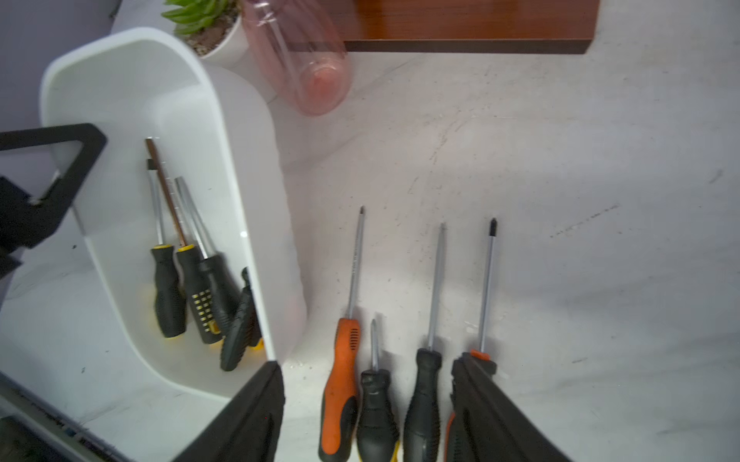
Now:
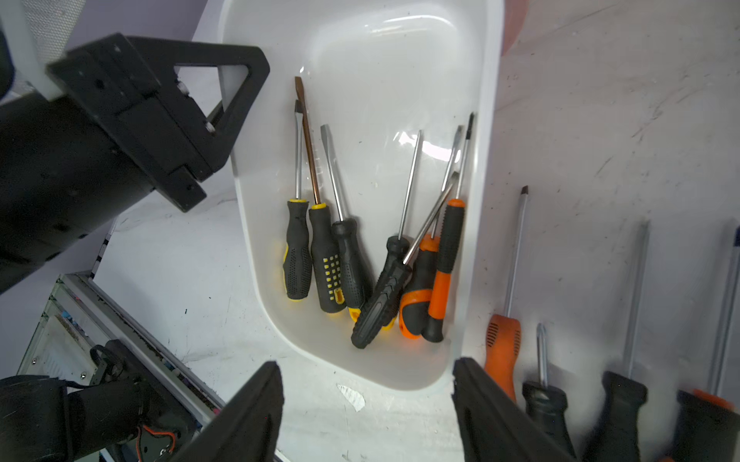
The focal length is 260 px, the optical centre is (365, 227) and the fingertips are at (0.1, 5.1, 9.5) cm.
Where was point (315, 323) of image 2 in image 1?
[194, 357]
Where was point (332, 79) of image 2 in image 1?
[176, 139]
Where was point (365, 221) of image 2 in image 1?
[229, 255]
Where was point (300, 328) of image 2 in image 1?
[178, 364]
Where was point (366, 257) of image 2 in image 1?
[235, 288]
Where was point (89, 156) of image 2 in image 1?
out of view
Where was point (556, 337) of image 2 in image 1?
[389, 328]
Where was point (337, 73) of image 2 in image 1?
[179, 133]
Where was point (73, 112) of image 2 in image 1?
out of view
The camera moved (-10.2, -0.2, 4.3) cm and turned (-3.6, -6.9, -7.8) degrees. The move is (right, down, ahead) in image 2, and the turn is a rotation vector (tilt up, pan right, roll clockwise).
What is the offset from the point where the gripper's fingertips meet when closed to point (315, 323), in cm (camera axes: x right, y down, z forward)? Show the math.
Same point in image 1: (194, 357)
Lens distortion: small
Without the rotation = (194, 357) rotated by (3.6, 6.9, 7.8) degrees = (226, 309)
Parallax in x = 226 - 315 = -89 px
Pixels from centre = 226 - 365 = -139 px
Depth = (focal length × move right - pixels from centre × move ahead) / parallax = (260 × (-10.2) - (-139) × 4.3) / (-89) = (-2652 - (-597.7)) / (-89) = -2054.3 / (-89) = 23.1 cm
Right of the camera ≈ -4.5 cm
Down from the camera ≈ 8.0 cm
Offset = (right, down, depth) - fingertips = (-4.5, 8.0, 23.1) - (0.1, 5.1, 9.5) = (-4.6, 2.9, 13.6) cm
Would closing now pinch that exact spot? no
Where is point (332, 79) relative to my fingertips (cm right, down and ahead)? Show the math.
Same point in image 1: (176, 139)
Lens distortion: small
Without the rotation = (176, 139) rotated by (3.6, 6.9, 7.8) degrees = (230, 106)
Parallax in x = 230 - 332 = -102 px
Pixels from centre = 230 - 365 = -135 px
Depth = (focal length × move right - pixels from centre × move ahead) / parallax = (260 × (-10.2) - (-135) × 4.3) / (-102) = (-2652 - (-580.5)) / (-102) = -2071.5 / (-102) = 20.3 cm
Right of the camera ≈ -2.6 cm
Down from the camera ≈ -10.8 cm
Offset = (right, down, depth) - fingertips = (-2.6, -10.8, 20.3) - (0.1, 5.1, 9.5) = (-2.7, -15.9, 10.8) cm
Would closing now pinch that exact spot? no
